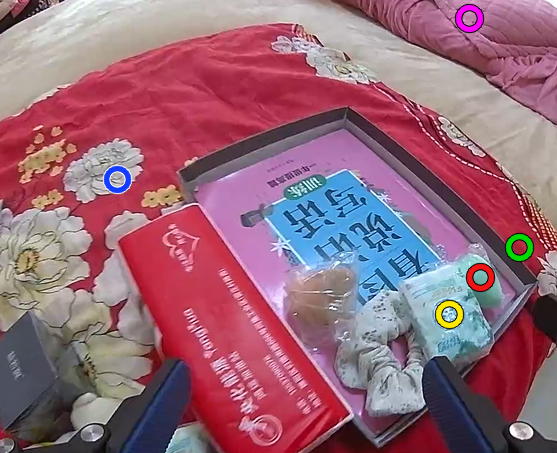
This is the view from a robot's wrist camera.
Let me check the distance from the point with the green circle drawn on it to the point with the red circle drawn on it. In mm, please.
approx. 104 mm
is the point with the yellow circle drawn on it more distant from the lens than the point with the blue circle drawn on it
no
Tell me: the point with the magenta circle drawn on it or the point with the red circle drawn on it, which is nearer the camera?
the point with the red circle drawn on it
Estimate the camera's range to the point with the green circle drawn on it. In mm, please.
approx. 304 mm
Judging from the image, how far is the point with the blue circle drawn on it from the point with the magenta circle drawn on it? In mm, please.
approx. 778 mm
